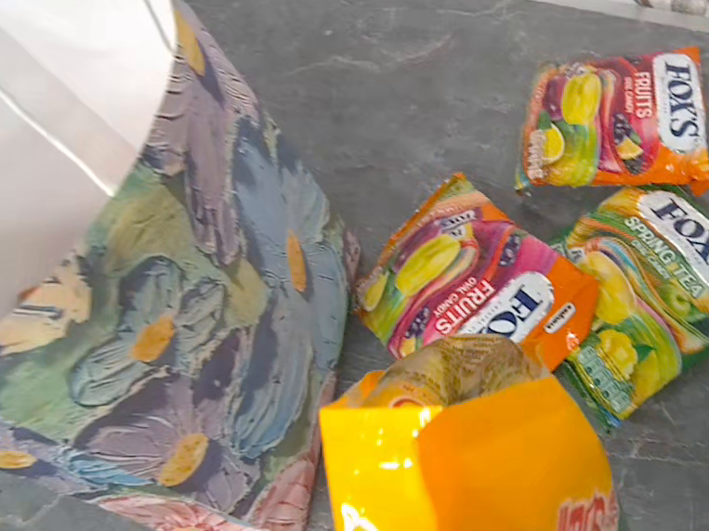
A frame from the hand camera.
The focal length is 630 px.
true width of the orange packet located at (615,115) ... 13.1 centimeters
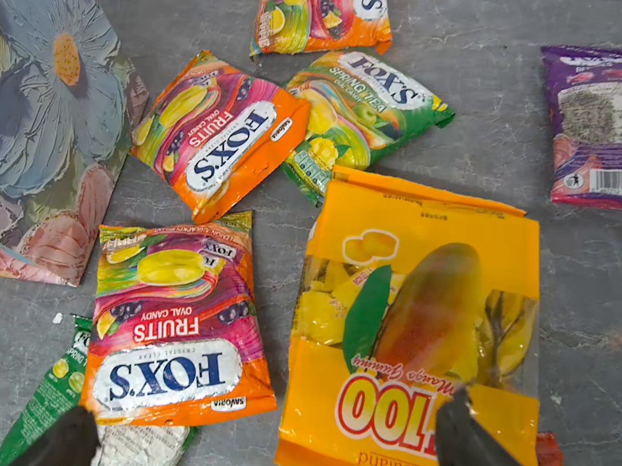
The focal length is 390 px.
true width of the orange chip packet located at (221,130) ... 12.2 centimeters
